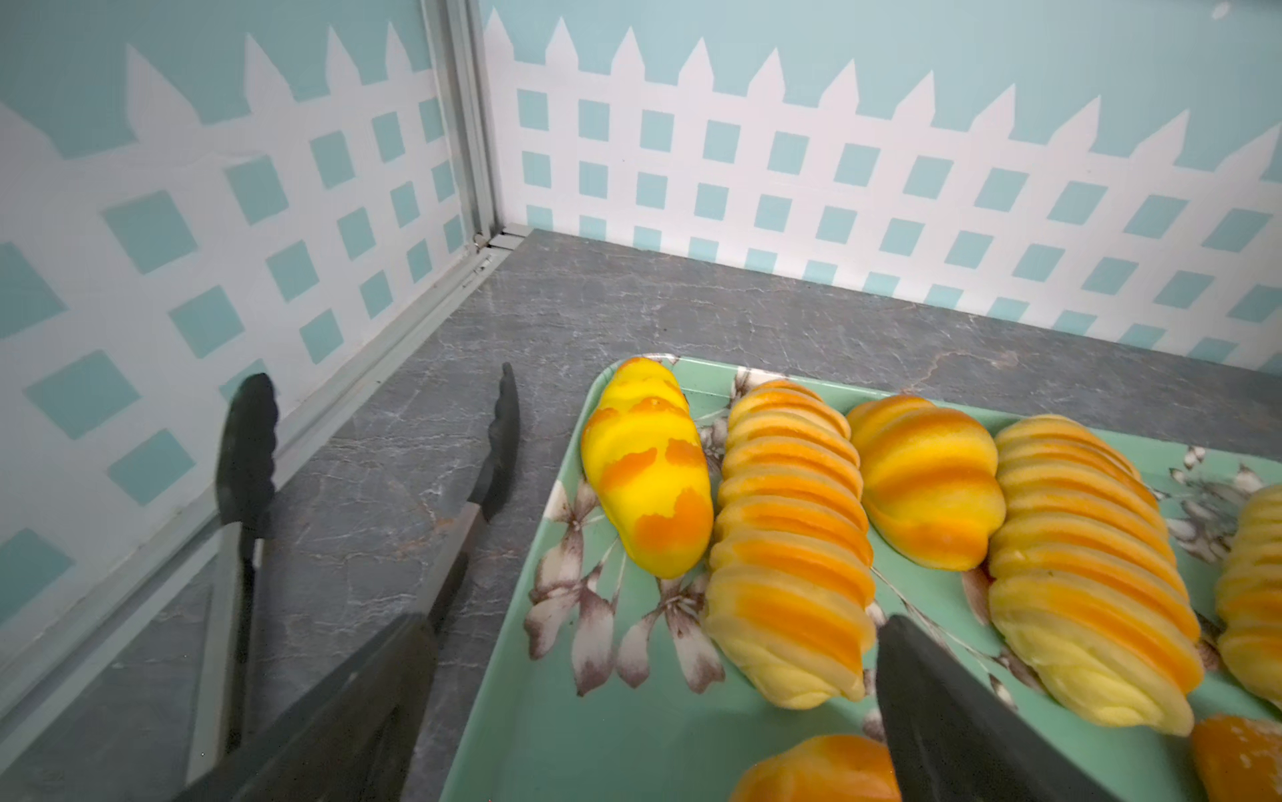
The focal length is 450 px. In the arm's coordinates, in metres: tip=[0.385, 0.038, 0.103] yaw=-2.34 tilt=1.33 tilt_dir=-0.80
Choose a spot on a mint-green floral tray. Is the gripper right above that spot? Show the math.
Mint-green floral tray: pixel (611, 711)
Where the gripper would land: (620, 765)
Gap right in the picture ≈ -0.004 m
Gap up in the picture ≈ 0.014 m
Picture right, in the arm's axes = (cos(yaw), sin(yaw)) = (cos(-2.34), sin(-2.34)) = (-0.696, -0.718)
Picture up, in the arm's axes = (-sin(yaw), cos(yaw)) = (0.718, -0.696)
Move = gap right × picture right + gap up × picture up = -0.004 × (-0.696, -0.718) + 0.014 × (0.718, -0.696) = (0.013, -0.007) m
Target = tip + move = (0.385, 0.038) + (0.013, -0.007) = (0.398, 0.031) m
Length of the move = √(0.013² + (-0.007)²) = 0.015 m
Lined up (within 0.02 m)? 0.015 < 0.02, so yes
